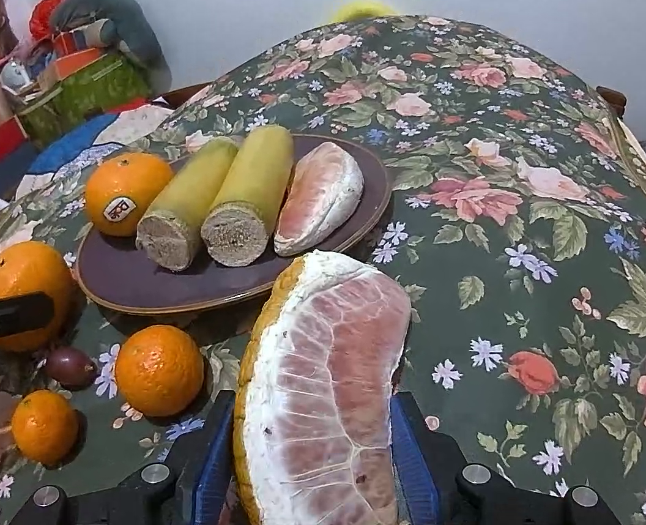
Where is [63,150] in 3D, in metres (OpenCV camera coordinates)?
(-0.679, -0.323, 0.806)

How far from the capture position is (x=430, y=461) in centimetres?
7.7

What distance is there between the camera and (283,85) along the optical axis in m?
0.40

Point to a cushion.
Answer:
(109, 11)

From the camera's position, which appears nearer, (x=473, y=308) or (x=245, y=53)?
(x=473, y=308)

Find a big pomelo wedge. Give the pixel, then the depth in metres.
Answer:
(323, 431), 0.097 metres

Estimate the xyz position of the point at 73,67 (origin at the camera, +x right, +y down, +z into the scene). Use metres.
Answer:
(-0.969, -0.817, 1.117)

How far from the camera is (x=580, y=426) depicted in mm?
110

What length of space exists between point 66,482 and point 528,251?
0.24m

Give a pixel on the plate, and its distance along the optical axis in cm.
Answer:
[213,284], 17.7 cm

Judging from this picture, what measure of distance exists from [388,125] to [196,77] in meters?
1.49

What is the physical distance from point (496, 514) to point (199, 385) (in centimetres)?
11.3

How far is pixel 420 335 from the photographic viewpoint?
0.471 feet

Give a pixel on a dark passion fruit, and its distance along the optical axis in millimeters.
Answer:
(70, 367), 147 millimeters

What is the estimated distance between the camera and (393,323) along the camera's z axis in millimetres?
135

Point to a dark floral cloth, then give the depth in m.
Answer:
(536, 211), 0.187 m

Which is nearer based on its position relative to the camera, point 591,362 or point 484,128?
point 591,362

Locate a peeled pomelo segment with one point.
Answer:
(320,199)

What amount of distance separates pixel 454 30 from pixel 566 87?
188mm

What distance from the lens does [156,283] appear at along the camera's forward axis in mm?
184

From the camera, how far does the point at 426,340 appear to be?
0.14 metres

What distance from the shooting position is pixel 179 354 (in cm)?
13.0

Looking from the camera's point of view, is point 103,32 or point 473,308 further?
point 103,32
